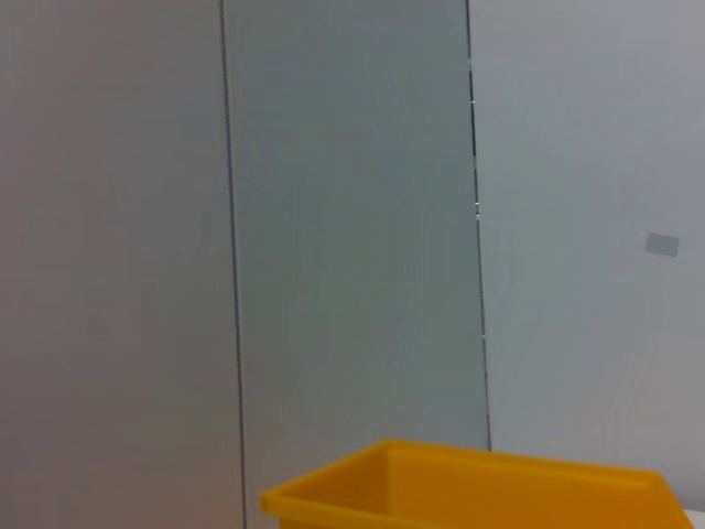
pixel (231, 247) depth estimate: 49.2 centimeters.
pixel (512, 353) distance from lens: 79.9 centimeters.
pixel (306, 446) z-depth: 54.5 centimeters.
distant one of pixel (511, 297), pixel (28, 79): Pixel (511, 297).
